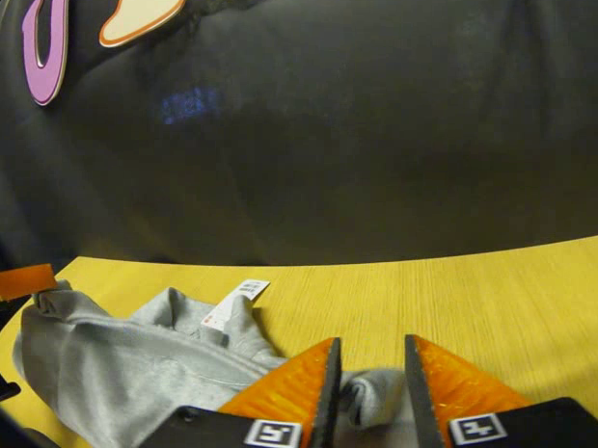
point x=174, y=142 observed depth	0.338 m
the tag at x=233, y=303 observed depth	0.317 m
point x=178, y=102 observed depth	0.306 m
